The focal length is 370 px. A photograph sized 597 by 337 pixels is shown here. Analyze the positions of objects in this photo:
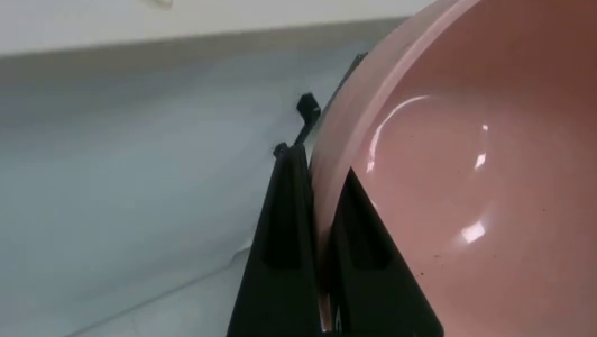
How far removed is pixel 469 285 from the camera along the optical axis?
0.492 feet

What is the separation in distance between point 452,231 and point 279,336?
0.116m

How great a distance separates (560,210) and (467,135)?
1.88 inches

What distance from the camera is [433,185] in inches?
5.94

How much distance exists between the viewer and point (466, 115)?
14.6 cm

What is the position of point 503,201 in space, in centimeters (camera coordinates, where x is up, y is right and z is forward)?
(-1.4, 8.5, 15.3)

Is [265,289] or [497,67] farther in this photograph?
[497,67]

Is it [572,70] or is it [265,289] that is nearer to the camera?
[265,289]

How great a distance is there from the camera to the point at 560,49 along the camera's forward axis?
128 mm

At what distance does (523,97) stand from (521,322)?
0.088m

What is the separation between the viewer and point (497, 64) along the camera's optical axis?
0.437 feet

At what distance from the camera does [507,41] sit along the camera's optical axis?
12.5 centimetres

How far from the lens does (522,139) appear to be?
0.488 feet

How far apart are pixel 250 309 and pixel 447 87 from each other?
0.370 feet

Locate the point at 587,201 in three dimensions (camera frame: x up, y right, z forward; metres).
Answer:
(-0.013, 0.111, 0.142)

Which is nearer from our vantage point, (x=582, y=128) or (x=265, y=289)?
(x=265, y=289)

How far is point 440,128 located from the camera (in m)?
0.146

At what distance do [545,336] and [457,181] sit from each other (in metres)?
0.067

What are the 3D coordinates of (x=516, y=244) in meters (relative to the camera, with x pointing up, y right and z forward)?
(-0.031, 0.090, 0.151)

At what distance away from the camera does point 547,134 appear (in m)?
0.146

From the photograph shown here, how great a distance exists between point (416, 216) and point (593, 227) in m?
0.065
